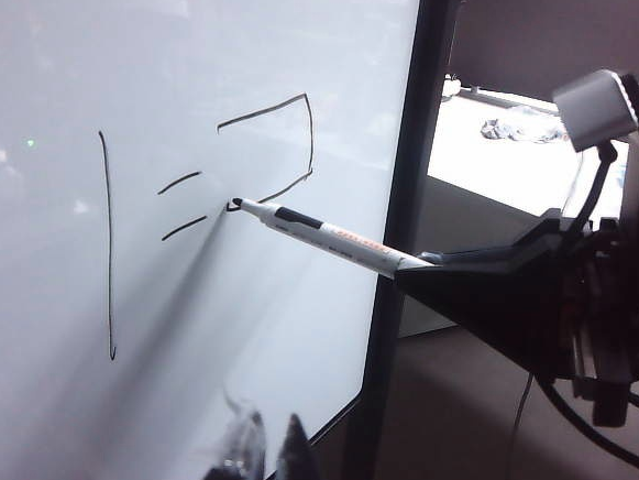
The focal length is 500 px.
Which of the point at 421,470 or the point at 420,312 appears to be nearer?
the point at 421,470

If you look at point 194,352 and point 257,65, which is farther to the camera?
point 194,352

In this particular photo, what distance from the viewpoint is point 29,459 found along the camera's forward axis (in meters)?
0.260

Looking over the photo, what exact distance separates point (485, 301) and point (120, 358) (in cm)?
19.9

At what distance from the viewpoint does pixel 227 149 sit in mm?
286

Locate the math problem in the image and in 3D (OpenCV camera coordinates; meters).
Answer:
(110, 244), at (-0.104, 0.002, 0.250)

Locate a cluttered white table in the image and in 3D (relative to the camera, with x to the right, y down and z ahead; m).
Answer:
[509,133], at (0.444, -0.248, 1.167)

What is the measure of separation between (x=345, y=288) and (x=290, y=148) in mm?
174

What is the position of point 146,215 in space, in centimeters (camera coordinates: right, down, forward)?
(-9.0, -1.3, 26.0)

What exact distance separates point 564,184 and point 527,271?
0.837m

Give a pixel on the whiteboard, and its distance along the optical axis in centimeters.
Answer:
(48, 78), 20.0 centimeters

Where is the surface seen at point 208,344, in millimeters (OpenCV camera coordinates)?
(-74, 70, 336)

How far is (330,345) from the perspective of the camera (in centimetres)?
47.6

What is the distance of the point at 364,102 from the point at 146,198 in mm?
190

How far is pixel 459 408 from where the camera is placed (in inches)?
56.77

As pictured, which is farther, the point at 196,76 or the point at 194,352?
the point at 194,352

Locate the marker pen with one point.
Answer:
[333,238]

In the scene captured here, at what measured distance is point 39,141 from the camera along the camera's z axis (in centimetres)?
20.6

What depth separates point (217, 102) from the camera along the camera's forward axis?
0.882 feet

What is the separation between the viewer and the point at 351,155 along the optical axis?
388 millimetres

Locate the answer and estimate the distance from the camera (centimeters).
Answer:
(288,101), 31.1 centimeters

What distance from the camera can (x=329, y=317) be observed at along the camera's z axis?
45.4 centimetres
